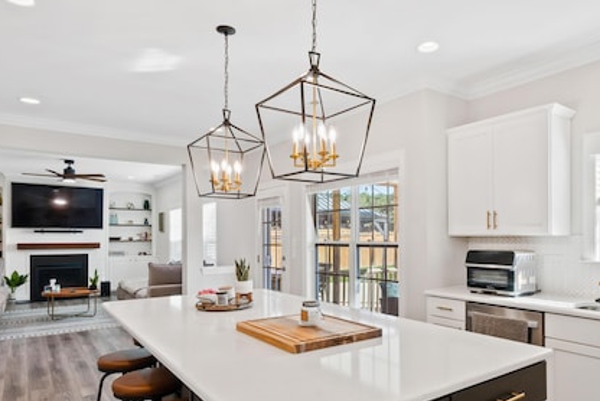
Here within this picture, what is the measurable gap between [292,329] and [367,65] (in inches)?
90.6

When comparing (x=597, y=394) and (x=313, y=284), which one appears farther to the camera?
(x=313, y=284)

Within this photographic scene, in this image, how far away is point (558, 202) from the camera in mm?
2975

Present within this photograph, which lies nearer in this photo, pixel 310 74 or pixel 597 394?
pixel 310 74

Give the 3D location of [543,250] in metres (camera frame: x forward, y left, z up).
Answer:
(3.21, -1.87, -0.38)

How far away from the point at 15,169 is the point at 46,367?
5543mm

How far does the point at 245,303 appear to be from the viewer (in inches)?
111

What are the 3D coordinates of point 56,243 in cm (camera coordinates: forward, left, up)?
(1002, 511, -94)

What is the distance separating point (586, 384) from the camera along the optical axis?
7.77 ft

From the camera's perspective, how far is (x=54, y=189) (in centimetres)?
994

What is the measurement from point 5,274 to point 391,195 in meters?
8.52

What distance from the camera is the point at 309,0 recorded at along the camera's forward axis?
257 cm

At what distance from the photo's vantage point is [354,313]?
2.44 m

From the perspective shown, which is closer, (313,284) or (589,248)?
(589,248)

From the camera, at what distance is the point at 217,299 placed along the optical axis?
275cm

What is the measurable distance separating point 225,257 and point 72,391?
341 cm

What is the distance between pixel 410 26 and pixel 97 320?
6.55m

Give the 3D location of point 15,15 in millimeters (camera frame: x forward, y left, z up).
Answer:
(2884, 1657, 1082)

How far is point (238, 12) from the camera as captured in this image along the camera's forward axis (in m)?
2.75

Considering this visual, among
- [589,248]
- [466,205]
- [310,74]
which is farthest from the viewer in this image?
[466,205]

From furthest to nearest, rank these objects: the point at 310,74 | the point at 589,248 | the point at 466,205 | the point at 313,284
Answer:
the point at 313,284
the point at 466,205
the point at 589,248
the point at 310,74

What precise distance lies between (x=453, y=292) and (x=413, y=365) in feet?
6.65

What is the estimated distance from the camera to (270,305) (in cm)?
287
